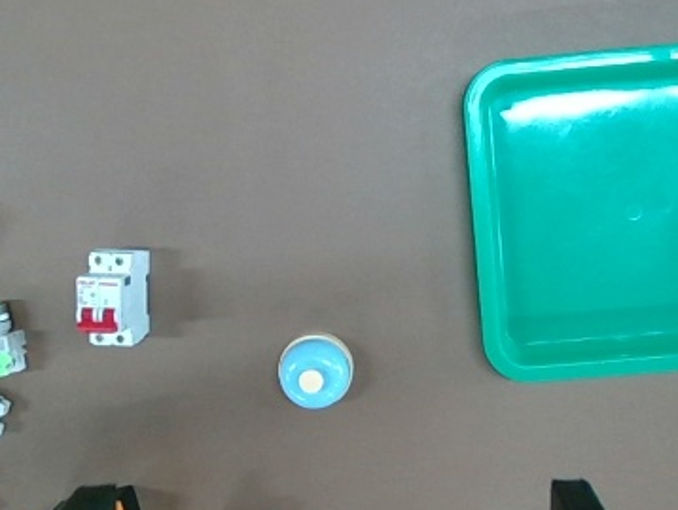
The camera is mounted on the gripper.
1. Find the green tray and give the pixel. (Use 'NOT_FOUND' if it's out of view.)
x=487, y=228
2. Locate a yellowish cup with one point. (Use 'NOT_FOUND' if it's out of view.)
NOT_FOUND
3. Find any circuit breaker. Give the pixel, then the depth in cm. (Use 'NOT_FOUND' if it's out of view.)
x=114, y=298, 59.1 cm
